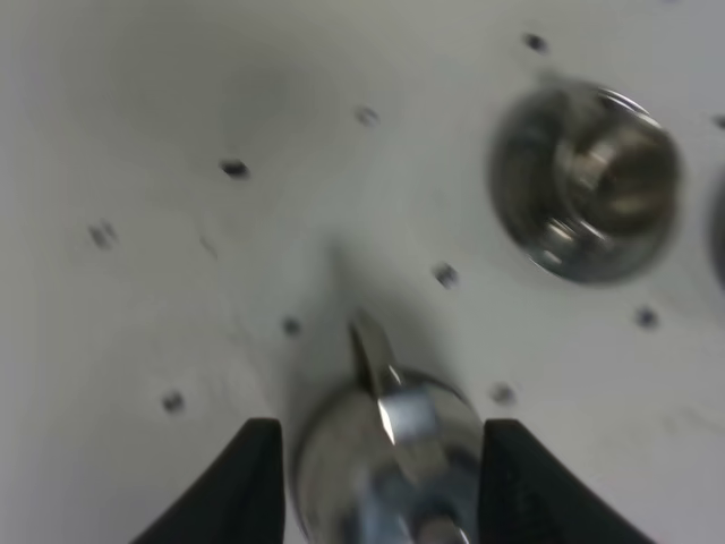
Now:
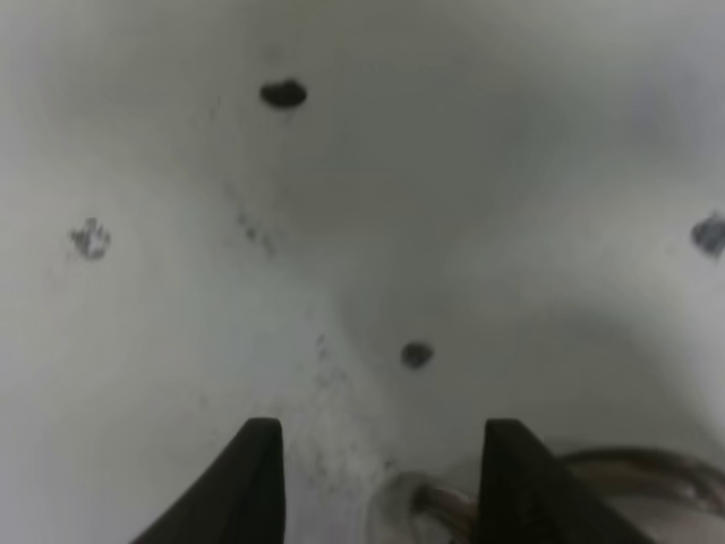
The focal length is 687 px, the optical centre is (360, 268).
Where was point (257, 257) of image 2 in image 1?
[226, 277]
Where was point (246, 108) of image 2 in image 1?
[236, 195]
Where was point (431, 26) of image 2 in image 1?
[340, 174]
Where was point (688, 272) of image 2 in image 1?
[450, 314]
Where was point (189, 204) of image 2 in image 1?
[192, 242]
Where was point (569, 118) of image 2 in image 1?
[401, 230]
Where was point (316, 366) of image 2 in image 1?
[249, 345]
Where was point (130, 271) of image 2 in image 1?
[146, 275]
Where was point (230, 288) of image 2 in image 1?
[206, 293]
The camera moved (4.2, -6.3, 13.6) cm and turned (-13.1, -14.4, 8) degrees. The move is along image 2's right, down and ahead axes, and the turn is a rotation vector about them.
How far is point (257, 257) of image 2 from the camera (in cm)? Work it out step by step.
Match in image 1: (226, 277)
Lens distortion: small
Without the rotation = (226, 277) rotated by (13.1, 14.4, -8) degrees = (391, 125)
Parallax in x = 391 - 257 = 134 px
Pixels from centre = 391 - 360 = 31 px
Depth = (focal length * move right - pixels from centre * move ahead) / parallax = (687 * 4.2 - 31 * 13.6) / 134 = (2885.4 - 421.6) / 134 = 2463.8 / 134 = 18.4 cm
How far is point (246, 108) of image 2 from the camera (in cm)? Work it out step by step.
Match in image 1: (236, 195)
Lens distortion: small
Without the rotation = (236, 195) rotated by (13.1, 14.4, -8) degrees = (388, 38)
Parallax in x = 388 - 246 = 142 px
Pixels from centre = 388 - 360 = 28 px
Depth = (focal length * move right - pixels from centre * move ahead) / parallax = (687 * 4.2 - 28 * 13.6) / 142 = (2885.4 - 380.8) / 142 = 2504.6 / 142 = 17.6 cm
